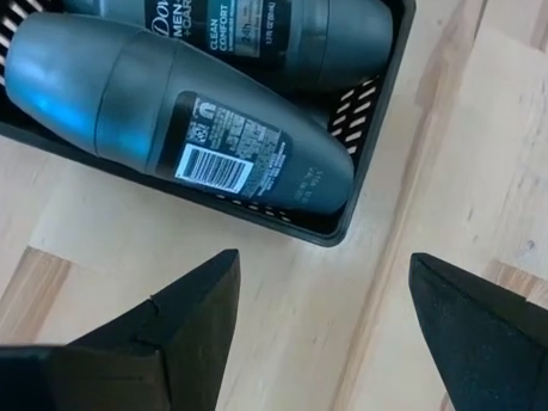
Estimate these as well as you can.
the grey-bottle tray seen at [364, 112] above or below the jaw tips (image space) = above
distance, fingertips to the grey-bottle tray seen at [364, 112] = 8.2 cm
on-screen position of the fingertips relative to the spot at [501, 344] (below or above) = above
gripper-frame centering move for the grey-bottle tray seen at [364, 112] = 2.1 cm to the right / 3.4 cm up
